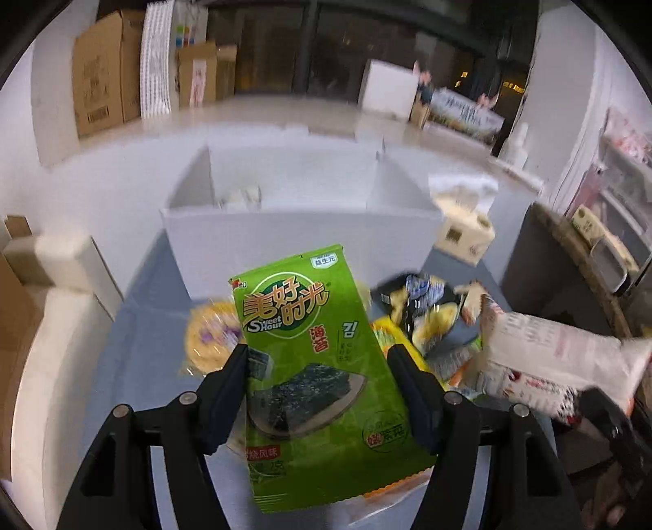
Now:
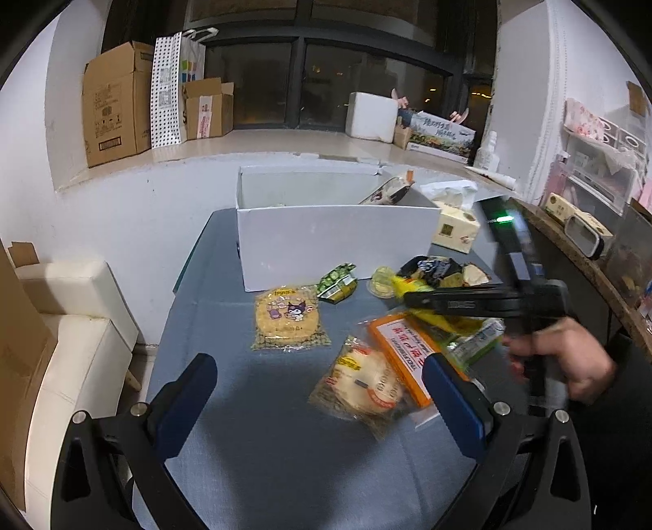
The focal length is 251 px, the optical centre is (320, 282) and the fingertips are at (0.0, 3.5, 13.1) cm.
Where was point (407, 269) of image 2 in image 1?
[389, 288]
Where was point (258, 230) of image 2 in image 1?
[190, 237]
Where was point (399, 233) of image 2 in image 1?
[381, 243]
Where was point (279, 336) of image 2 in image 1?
[205, 366]
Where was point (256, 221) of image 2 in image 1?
[187, 228]
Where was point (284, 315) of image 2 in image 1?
[217, 339]
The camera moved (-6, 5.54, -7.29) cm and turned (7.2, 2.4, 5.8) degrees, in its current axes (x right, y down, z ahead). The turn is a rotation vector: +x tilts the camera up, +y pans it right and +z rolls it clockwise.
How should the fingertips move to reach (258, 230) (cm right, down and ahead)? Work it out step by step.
Same point in image 1: (190, 237)
Lens distortion: too large to triangulate
Depth ≈ 27.4 cm
Right of the camera ≈ -7.1 cm
Down from the camera ≈ -5.9 cm
From the fingertips = (right, down, depth) − fingertips = (-7.1, -5.9, 27.4) − (0.0, 3.5, 13.1) = (-7.1, -9.4, 14.3) cm
If I closed now, would that point be between the fingertips? no
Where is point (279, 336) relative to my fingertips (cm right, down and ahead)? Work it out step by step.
Same point in image 1: (205, 366)
Lens distortion: too large to triangulate
Depth ≈ 26.0 cm
Right of the camera ≈ -4.4 cm
Down from the camera ≈ 5.7 cm
From the fingertips = (right, down, depth) − fingertips = (-4.4, 5.7, 26.0) − (0.0, 3.5, 13.1) = (-4.4, 2.2, 12.9) cm
If I closed now, would that point be between the fingertips? no
